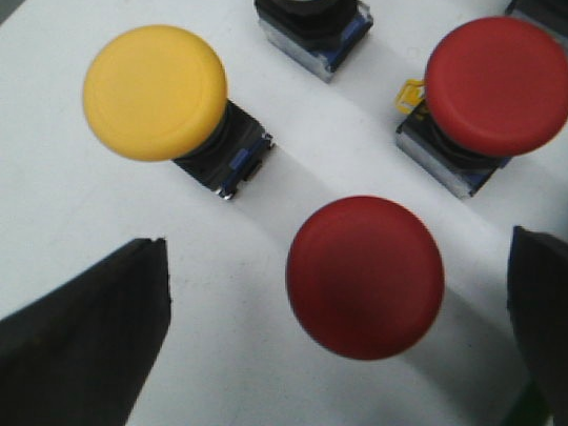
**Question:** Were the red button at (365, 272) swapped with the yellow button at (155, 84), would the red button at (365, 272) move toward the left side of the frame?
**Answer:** yes

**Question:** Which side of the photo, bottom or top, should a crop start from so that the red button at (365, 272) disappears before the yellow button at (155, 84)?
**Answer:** bottom

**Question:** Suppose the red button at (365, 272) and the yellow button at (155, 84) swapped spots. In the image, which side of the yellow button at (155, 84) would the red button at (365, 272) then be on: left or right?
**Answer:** left

